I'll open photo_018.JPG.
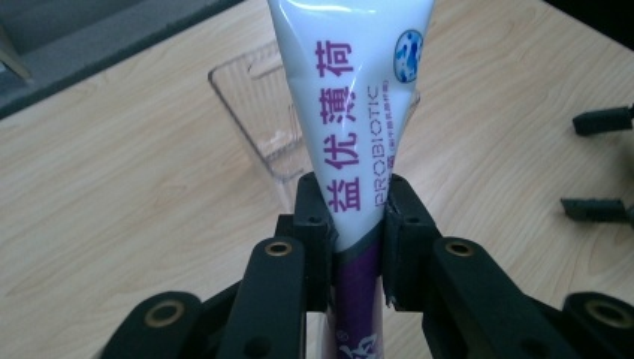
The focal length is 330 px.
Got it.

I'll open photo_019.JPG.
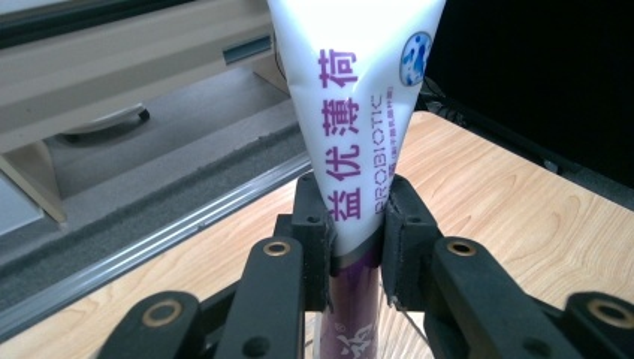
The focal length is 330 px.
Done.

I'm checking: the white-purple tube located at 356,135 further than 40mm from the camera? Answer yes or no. yes
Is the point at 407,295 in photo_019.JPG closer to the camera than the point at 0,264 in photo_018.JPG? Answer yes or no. yes
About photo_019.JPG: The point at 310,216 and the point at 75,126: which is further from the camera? point at 75,126
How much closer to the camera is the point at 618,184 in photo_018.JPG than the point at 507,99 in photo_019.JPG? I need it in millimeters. 937
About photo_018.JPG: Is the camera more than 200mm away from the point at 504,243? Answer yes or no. yes
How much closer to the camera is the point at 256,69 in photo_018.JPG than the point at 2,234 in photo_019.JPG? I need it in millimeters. 966
